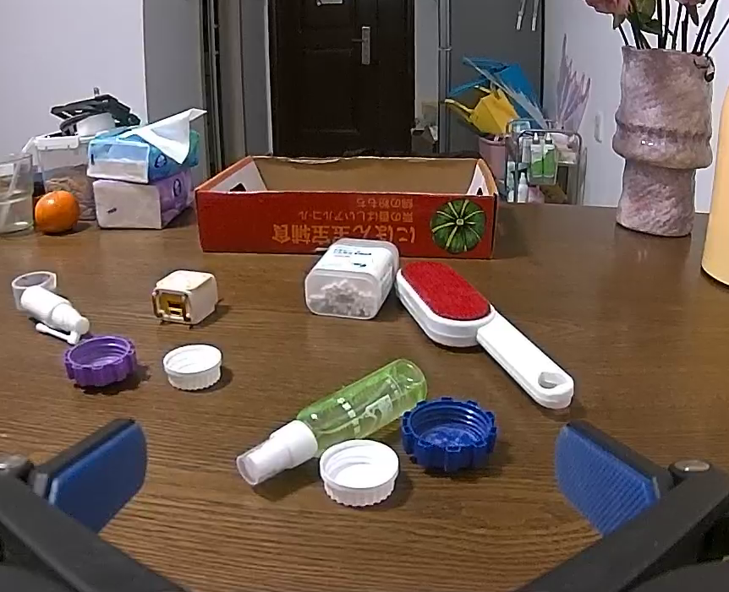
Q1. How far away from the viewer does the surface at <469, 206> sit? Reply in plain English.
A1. Close to 65.2 cm.

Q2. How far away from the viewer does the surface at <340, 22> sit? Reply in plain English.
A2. Close to 472.9 cm.

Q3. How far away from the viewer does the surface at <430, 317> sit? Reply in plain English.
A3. Close to 48.3 cm.

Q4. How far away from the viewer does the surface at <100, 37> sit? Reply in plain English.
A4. Close to 280.0 cm.

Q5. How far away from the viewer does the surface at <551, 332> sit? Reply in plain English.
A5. Close to 50.8 cm.

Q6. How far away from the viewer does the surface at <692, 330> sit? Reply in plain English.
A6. Close to 50.3 cm.

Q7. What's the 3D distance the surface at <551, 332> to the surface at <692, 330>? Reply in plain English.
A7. Roughly 13.4 cm in a straight line.

